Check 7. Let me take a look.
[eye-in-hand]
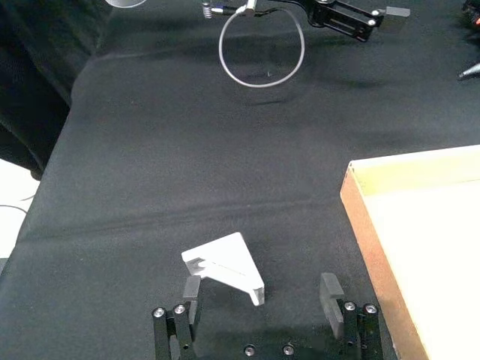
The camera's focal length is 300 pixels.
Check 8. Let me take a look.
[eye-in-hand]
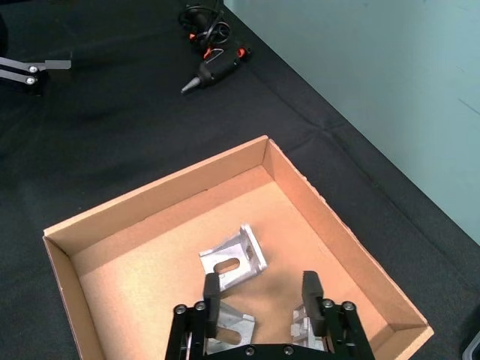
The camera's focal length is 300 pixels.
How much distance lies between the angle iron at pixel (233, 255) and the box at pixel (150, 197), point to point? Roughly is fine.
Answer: About 8 cm.
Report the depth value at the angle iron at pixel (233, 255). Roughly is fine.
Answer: About 25 cm.
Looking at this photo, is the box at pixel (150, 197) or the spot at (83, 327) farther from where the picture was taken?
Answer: The box at pixel (150, 197).
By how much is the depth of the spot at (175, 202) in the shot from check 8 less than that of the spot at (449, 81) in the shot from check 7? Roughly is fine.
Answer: 5 cm.
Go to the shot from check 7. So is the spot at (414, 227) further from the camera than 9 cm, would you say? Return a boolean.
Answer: True
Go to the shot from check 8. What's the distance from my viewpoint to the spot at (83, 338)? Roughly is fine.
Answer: About 19 cm.
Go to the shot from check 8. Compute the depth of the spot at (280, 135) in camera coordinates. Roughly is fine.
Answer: About 34 cm.
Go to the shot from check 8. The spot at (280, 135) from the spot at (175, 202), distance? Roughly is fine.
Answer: About 14 cm.
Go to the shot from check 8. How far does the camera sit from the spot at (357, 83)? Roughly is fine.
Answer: About 64 cm.
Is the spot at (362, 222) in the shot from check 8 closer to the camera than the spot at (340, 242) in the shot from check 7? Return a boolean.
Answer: False
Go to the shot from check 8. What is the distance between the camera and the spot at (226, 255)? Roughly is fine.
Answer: About 25 cm.
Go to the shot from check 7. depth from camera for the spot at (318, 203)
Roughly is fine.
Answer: About 24 cm.
